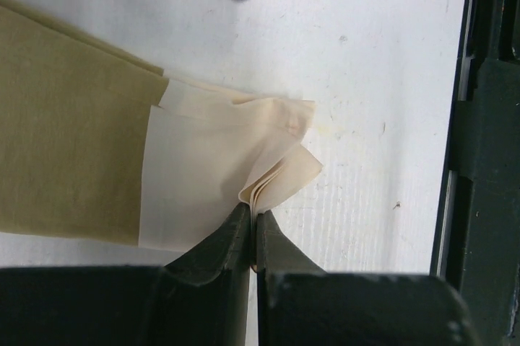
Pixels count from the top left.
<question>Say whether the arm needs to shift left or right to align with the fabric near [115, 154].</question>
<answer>Pretty sure it's left.</answer>
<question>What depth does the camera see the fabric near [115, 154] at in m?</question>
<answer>I'd say 0.129 metres.</answer>
